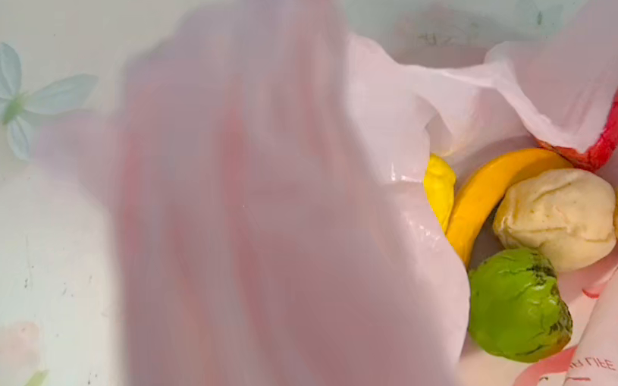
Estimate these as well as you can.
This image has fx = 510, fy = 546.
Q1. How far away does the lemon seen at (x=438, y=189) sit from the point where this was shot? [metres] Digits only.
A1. 0.369

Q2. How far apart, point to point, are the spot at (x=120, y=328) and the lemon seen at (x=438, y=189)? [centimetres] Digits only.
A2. 25.0

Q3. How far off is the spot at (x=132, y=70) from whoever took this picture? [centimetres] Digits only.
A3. 46.6

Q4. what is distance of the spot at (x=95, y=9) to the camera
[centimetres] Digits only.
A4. 48.9

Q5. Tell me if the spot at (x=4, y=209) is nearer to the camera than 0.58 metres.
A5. Yes

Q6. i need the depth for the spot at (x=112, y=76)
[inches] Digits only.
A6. 18.3

